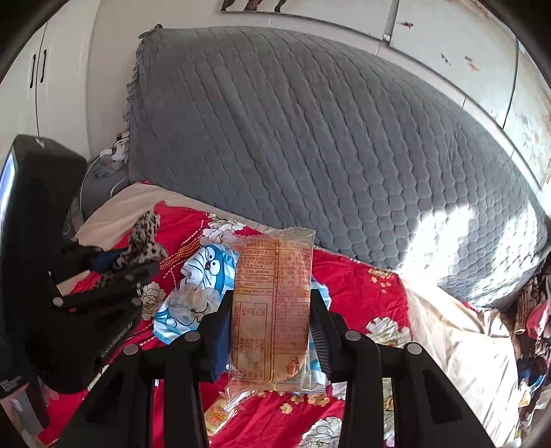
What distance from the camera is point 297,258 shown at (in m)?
0.105

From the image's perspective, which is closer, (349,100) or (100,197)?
(349,100)

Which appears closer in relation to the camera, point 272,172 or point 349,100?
point 349,100

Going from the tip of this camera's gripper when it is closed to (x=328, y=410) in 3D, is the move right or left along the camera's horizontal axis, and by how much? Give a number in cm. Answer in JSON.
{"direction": "right", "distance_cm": 9.9}

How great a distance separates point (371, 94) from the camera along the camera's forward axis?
0.403 m

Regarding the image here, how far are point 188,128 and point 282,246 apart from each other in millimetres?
624

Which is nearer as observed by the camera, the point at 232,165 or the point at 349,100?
the point at 349,100

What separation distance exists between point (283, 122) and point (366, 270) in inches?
18.53

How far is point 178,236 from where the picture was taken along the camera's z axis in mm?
517

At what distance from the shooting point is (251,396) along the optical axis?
306 mm

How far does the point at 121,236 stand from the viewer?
1.565 ft

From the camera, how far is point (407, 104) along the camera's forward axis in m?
0.386

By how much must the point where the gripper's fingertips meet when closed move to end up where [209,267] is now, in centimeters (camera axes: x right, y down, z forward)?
(-14.5, 2.5, 32.7)

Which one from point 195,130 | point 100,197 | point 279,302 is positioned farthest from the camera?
point 100,197

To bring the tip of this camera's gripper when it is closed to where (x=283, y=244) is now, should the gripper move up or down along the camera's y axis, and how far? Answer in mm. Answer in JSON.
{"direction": "up", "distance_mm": 34}

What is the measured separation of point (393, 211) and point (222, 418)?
2.149 ft

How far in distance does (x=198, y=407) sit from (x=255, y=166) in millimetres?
602

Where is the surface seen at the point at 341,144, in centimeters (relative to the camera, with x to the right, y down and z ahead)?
(17.7, -24.8, 49.8)

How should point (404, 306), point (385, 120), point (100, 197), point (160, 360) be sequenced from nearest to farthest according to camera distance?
1. point (160, 360)
2. point (385, 120)
3. point (404, 306)
4. point (100, 197)

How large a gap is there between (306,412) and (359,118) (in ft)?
2.174

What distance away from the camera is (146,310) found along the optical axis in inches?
14.59

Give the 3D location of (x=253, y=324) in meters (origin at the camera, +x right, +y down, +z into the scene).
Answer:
(-0.009, 0.040, 0.093)

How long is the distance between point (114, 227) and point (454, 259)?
113.5 centimetres

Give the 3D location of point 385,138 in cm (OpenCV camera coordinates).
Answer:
(29.3, -26.6, 45.4)

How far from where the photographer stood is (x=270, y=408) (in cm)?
29.3

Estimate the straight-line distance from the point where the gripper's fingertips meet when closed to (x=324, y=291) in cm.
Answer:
33.1

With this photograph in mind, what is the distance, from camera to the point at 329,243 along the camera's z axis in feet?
2.190
